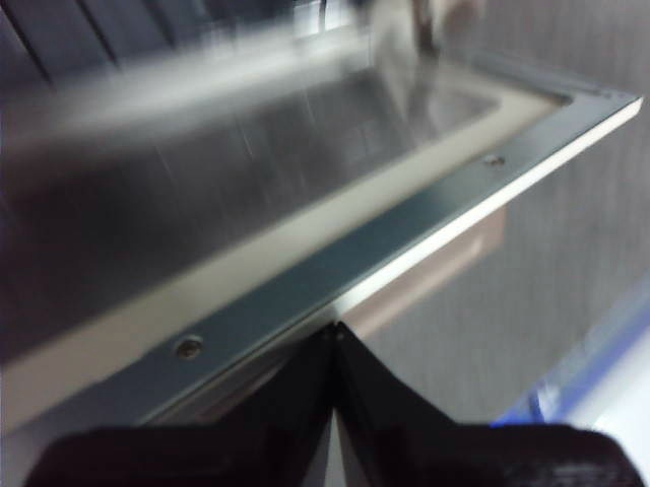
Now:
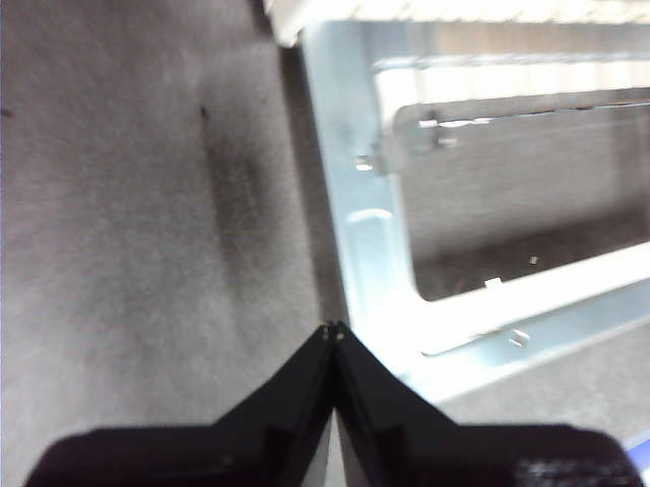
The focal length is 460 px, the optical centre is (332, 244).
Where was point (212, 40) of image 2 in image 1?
out of view
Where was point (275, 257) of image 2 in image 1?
out of view
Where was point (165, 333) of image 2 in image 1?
out of view
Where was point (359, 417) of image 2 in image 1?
on the gripper
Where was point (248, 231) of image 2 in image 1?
out of view
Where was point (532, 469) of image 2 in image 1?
on the gripper
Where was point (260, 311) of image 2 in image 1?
out of view
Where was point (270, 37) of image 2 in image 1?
out of view
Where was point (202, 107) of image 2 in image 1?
out of view
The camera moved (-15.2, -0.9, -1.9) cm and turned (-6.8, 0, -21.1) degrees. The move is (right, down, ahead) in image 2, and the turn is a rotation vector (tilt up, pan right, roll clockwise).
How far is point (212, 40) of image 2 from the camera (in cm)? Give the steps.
Match in image 1: out of view, so can't triangulate
Depth ≈ 20.2 cm
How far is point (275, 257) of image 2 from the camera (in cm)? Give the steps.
Match in image 1: out of view, so can't triangulate
Depth ≈ 21.6 cm
